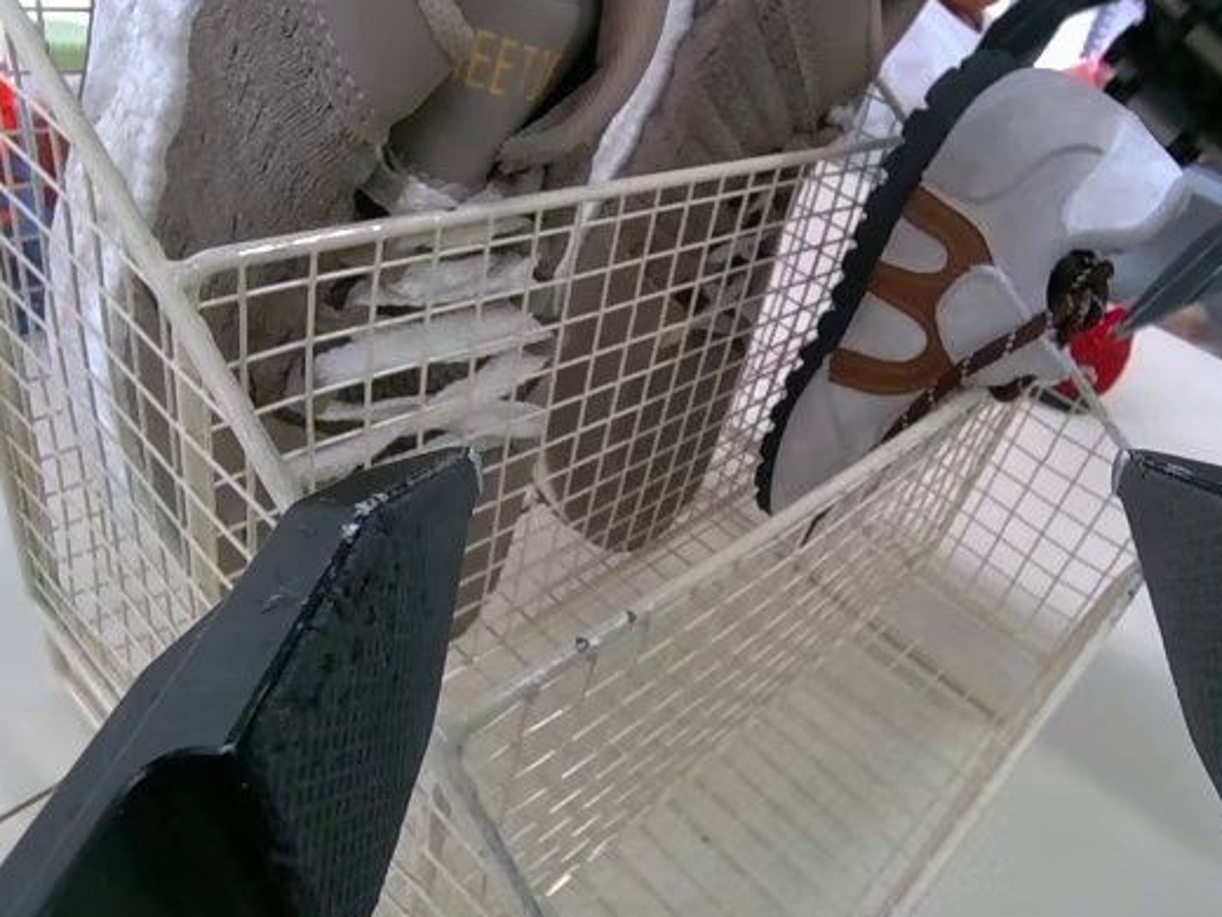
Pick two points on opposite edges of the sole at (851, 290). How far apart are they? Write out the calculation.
Physical span ≈ 13.7 cm
Endpoints: (762, 448), (987, 51)
Span in pixels = sqrt((987 - 762)^2 + (448 - 51)^2) = 456 px
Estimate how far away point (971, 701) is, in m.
0.363
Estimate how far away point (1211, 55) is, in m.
0.257
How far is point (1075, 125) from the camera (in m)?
0.224
